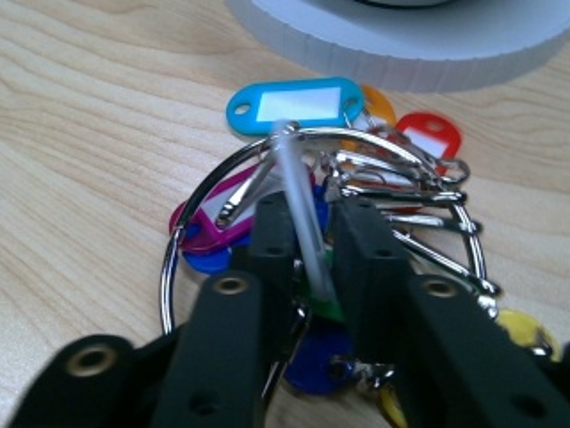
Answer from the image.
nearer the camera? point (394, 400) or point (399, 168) point (394, 400)
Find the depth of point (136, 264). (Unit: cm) 11.3cm
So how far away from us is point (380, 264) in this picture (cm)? 7.0cm
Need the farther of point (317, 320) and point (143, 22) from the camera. point (143, 22)
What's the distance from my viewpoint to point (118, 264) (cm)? 11.3cm
